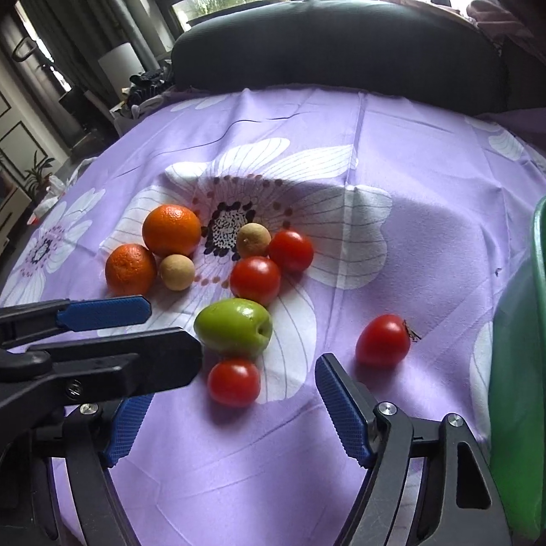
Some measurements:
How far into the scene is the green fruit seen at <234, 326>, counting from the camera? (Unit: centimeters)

Approximately 13.0 centimeters.

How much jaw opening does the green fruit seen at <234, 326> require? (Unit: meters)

Approximately 0.043 meters.

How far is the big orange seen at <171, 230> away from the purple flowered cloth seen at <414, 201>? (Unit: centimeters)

Approximately 17.1 centimeters.

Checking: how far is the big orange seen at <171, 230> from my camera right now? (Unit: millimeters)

Approximately 181 millimeters.

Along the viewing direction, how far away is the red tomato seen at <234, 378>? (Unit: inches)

Approximately 4.9 inches.

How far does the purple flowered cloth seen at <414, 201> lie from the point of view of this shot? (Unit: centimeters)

Approximately 13.5 centimeters.

